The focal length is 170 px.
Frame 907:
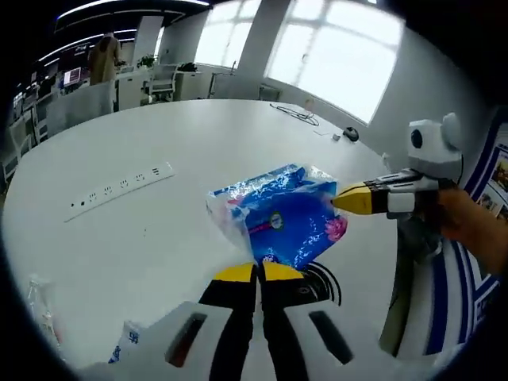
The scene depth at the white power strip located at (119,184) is twenty-seven centimetres.
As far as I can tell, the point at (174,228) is twenty-five centimetres from the camera.
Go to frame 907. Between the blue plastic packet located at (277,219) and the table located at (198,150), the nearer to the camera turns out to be the blue plastic packet.
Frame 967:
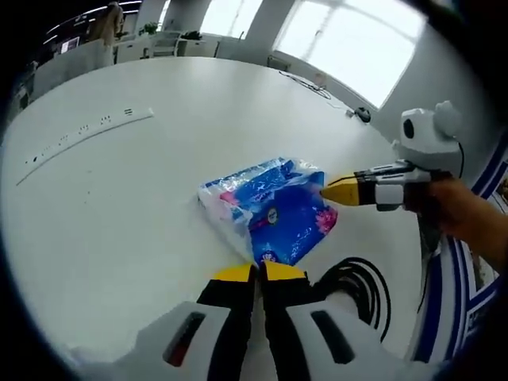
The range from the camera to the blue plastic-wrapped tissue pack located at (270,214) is fifteen centimetres.
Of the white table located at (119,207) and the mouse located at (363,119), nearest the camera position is the white table.
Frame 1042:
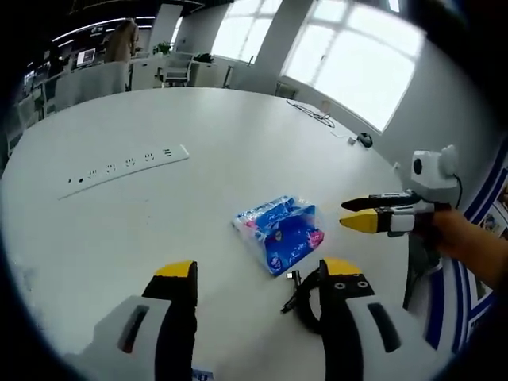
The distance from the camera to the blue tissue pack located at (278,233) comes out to twenty-four centimetres.
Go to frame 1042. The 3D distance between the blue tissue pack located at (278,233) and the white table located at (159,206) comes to eighteen centimetres.
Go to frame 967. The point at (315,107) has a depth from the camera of fifty-seven centimetres.
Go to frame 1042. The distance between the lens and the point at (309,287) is nineteen centimetres.
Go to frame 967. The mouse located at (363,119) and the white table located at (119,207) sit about one hundred forty-two centimetres from each other.
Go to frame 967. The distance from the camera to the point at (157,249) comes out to eleven centimetres.
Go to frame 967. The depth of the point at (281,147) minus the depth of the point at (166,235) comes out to fifteen centimetres.
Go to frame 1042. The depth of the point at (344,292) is seven centimetres.
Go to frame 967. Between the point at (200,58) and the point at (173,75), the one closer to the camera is the point at (173,75).
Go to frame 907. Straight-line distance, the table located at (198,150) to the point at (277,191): thirty-five centimetres.
